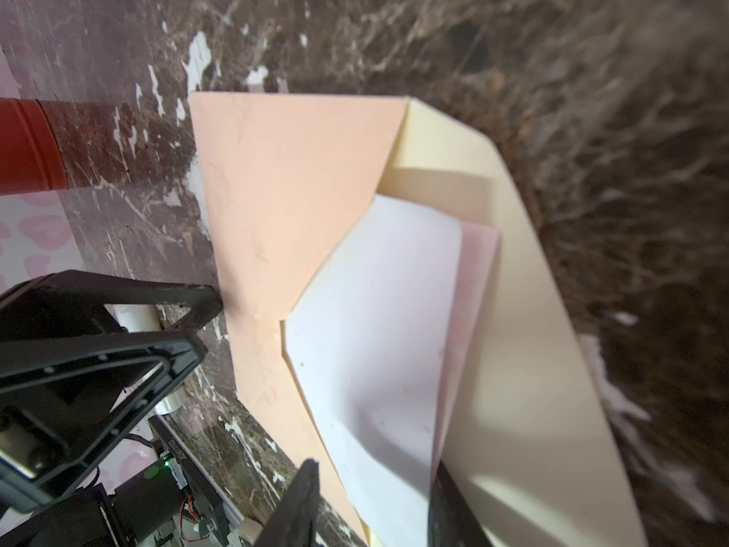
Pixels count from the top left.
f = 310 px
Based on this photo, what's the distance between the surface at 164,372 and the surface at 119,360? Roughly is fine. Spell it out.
Sixteen millimetres.
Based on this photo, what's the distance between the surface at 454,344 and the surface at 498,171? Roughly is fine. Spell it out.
Thirty-eight millimetres.
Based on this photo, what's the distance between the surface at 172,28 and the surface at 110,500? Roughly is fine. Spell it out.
Four hundred forty millimetres.
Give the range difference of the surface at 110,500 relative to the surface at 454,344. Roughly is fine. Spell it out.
Two hundred sixty-seven millimetres.
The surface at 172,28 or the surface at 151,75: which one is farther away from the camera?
The surface at 151,75.
